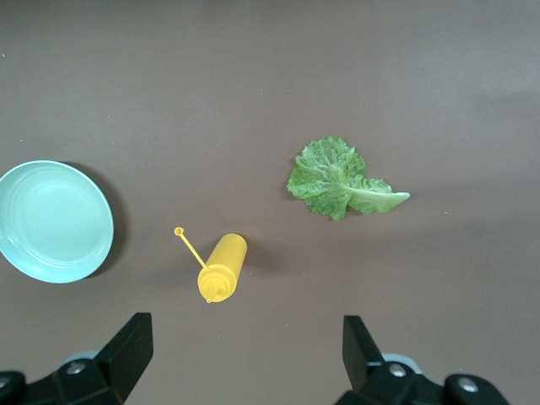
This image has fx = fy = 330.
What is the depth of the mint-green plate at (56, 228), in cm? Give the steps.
Actual size ≈ 19.8 cm
Edge pixels: (56, 162), (56, 283)
Apparent size = 283 − 162 = 121 px
Distance = focal length × actual size / apparent size = 330 × 19.8 / 121 = 54.0 cm
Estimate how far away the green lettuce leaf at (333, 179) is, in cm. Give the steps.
Actual size ≈ 14.0 cm
Edge pixels: (301, 152), (372, 212)
Apparent size = √((372 − 301)² + (212 − 152)²) = 93 px
Distance = focal length × actual size / apparent size = 330 × 14.0 / 93 = 49.7 cm
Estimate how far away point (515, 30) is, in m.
0.461
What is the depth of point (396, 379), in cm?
10.0
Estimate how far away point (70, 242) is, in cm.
53.5
